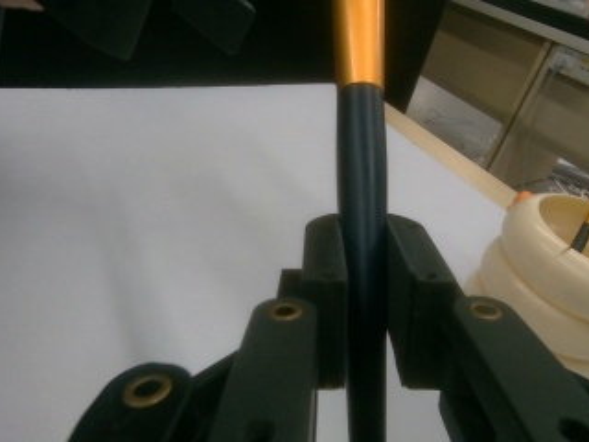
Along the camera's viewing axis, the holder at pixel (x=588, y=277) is 19.7 centimeters out.
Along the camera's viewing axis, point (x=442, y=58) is 179.2 centimeters out.
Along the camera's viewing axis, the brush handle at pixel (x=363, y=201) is 8.6 centimeters out.
